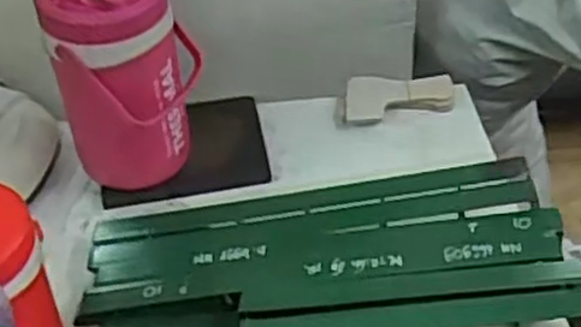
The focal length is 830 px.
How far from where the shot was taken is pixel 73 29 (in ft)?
2.86

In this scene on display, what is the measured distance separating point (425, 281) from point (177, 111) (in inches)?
14.43

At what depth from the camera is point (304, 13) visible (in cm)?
121.4

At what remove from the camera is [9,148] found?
1.07m

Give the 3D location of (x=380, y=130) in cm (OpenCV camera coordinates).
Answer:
(12.2, -4.5, 112.0)

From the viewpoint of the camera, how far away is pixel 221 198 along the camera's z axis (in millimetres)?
1046

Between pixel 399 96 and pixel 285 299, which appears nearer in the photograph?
pixel 285 299

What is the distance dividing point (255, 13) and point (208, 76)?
14.2 cm

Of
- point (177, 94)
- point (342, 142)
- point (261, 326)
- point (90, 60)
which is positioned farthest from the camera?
point (342, 142)

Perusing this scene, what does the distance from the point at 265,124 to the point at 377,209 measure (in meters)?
0.28

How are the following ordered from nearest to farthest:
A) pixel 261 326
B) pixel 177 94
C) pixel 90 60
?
pixel 261 326 < pixel 90 60 < pixel 177 94

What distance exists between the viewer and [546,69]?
133.5 centimetres

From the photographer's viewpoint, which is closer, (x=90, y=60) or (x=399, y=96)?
(x=90, y=60)

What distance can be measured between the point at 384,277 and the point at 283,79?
1.859 feet

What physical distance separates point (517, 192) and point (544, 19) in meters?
0.43

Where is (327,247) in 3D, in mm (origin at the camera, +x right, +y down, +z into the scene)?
(40, 86, 871)

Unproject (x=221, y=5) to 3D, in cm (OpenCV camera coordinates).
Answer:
(-9.7, -22.8, 120.8)

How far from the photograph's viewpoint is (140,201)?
1.04 m

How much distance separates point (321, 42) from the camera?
1268 mm

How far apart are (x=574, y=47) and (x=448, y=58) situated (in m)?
0.20

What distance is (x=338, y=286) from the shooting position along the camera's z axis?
2.721 ft

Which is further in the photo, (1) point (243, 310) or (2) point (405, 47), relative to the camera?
(2) point (405, 47)

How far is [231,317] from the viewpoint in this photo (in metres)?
0.85
